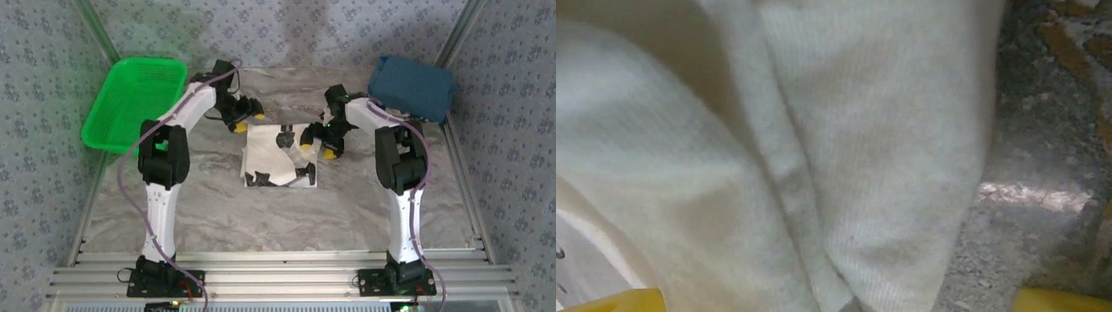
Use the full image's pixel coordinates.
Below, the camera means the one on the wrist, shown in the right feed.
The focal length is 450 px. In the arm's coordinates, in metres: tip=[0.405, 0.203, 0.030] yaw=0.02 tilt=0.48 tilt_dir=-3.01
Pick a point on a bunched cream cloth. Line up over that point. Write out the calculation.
Bunched cream cloth: at (811, 159)
Spot straight below the gripper: (841, 307)
Gap right in the image ≈ -0.005 m
Gap up in the image ≈ 0.034 m
Image right, in the arm's axes = (cos(yaw), sin(yaw)) = (cos(0.02), sin(0.02)) = (1.000, 0.020)
Image up, in the arm's axes = (-sin(yaw), cos(yaw)) = (-0.020, 1.000)
Move = gap right × image right + gap up × image up = -0.005 × (1.000, 0.020) + 0.034 × (-0.020, 1.000) = (-0.006, 0.034) m
Target = tip + move = (0.405, 0.203) + (-0.006, 0.034) = (0.399, 0.237) m
Distance to move = √((-0.006)² + 0.034²) = 0.035 m
Already lined up (within 0.02 m)? 0.035 ≥ 0.02, so no
